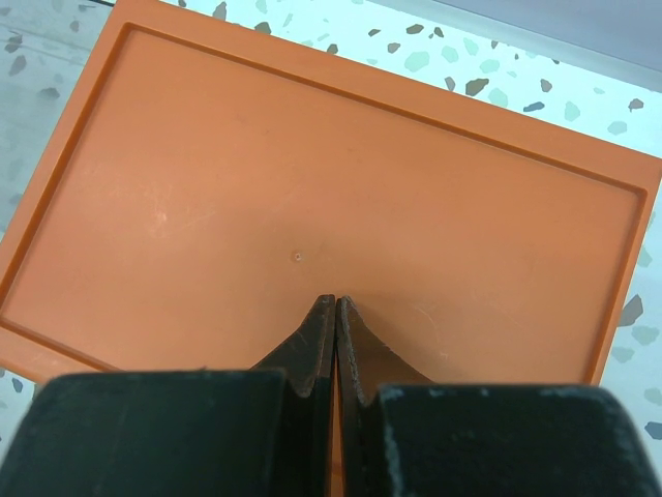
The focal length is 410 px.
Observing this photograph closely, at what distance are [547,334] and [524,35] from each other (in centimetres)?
27.8

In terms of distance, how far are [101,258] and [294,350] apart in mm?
111

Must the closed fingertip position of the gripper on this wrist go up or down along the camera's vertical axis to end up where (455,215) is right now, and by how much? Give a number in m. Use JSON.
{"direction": "up", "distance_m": 0.033}

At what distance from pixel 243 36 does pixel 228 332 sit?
0.390 ft

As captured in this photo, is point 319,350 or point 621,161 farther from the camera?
point 621,161

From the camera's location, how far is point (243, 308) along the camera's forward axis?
15.5 cm

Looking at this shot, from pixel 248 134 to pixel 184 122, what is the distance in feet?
0.09

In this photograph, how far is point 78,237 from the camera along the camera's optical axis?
0.534ft

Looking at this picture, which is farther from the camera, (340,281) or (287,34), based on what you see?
(287,34)

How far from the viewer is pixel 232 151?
163 millimetres

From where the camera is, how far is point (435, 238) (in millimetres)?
153

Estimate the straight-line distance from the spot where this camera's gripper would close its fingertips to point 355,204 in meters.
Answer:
0.04

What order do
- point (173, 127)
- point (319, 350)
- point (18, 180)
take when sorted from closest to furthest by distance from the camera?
point (319, 350)
point (173, 127)
point (18, 180)

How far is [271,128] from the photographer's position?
0.16 metres

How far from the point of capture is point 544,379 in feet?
0.11

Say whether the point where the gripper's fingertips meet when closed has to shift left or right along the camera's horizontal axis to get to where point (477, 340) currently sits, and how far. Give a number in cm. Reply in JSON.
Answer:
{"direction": "right", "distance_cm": 5.1}

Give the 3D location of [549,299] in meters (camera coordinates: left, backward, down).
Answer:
(-0.076, -0.147, 0.016)

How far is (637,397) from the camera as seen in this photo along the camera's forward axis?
27.5 cm

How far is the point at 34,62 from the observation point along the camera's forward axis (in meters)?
0.34

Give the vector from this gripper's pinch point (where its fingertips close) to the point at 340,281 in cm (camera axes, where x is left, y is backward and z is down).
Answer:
(-0.2, -0.4, -0.8)

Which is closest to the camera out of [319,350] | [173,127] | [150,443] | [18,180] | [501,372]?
[150,443]

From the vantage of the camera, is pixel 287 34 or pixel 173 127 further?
pixel 287 34

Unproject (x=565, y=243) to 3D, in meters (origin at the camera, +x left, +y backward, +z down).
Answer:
(-0.083, -0.149, -0.004)

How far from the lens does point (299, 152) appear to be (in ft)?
0.53

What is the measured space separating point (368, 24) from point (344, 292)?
26.4 cm

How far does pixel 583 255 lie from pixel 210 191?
5.66 inches

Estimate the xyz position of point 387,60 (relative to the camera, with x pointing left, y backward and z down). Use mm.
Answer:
(-38, -320, -153)
